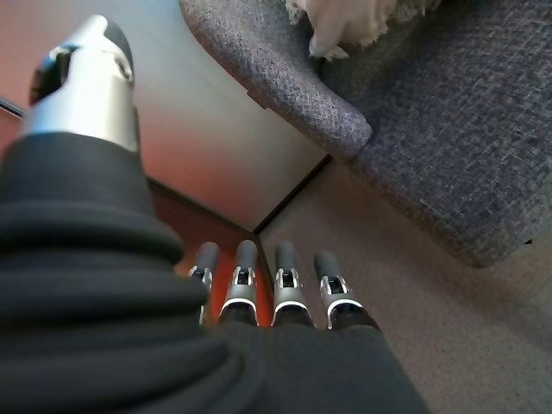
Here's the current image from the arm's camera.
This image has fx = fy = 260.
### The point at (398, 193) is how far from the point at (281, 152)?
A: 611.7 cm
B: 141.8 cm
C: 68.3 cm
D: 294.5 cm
C

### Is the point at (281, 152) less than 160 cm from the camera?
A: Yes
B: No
A

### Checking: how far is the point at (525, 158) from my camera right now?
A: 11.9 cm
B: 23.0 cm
B

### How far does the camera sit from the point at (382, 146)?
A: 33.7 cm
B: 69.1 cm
A

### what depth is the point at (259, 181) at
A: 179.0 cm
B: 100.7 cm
B

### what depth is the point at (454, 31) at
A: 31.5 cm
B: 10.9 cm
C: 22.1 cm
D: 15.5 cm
A

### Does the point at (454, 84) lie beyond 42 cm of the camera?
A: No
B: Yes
A

